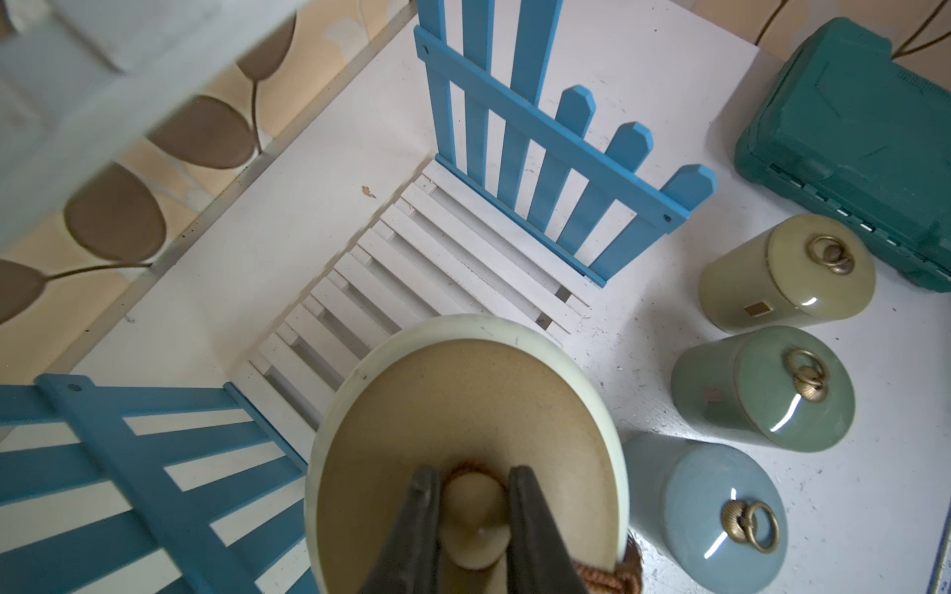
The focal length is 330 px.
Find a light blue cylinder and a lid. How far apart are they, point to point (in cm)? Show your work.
Light blue cylinder: at (685, 475), depth ≈ 20.9 cm
Lid: at (718, 479), depth ≈ 20.5 cm
Gap across the image ≈ 1.8 cm
Depth gap = 20.9 − 20.5 = 0.4 cm
Distance = √(gap across the image² + depth gap²) = √(1.8² + 0.4²) = 1.8 cm
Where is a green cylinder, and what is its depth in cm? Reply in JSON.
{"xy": [761, 386], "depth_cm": 22.5}
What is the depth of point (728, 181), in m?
0.364
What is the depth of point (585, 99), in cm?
18.3
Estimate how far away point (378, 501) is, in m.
0.101
